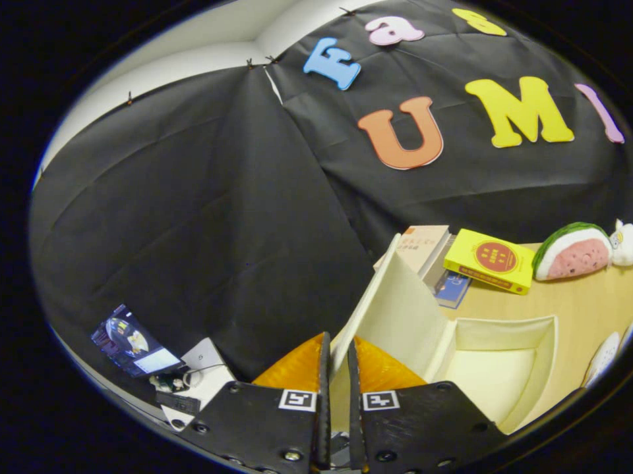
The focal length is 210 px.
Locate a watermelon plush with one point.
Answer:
(573, 250)

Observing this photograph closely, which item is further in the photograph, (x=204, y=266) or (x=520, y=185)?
(x=204, y=266)

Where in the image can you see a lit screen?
(132, 342)

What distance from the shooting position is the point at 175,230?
0.73 m

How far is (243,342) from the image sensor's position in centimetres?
85.9

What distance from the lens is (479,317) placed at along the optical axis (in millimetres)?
385

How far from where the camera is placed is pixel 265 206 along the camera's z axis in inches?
35.80

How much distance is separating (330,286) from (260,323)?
416 millimetres

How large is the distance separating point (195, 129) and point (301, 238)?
794 millimetres

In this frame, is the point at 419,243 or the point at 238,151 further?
the point at 238,151

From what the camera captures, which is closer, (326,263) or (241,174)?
(241,174)

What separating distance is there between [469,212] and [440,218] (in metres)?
0.14

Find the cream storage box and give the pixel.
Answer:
[543,328]

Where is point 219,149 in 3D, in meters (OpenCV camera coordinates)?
(-0.438, -0.438, 0.789)

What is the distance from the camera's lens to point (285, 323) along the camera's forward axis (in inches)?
37.37

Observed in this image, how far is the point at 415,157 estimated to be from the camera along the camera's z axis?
75.1 cm

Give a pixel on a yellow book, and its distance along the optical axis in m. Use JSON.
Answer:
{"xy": [492, 260], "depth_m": 0.444}

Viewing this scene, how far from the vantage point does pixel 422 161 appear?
74.0 centimetres

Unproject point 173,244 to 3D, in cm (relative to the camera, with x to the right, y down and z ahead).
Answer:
(-59.1, 3.1, 72.5)

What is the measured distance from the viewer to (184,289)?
75.0cm

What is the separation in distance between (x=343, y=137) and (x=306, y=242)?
0.61 metres

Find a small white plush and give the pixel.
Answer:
[628,243]
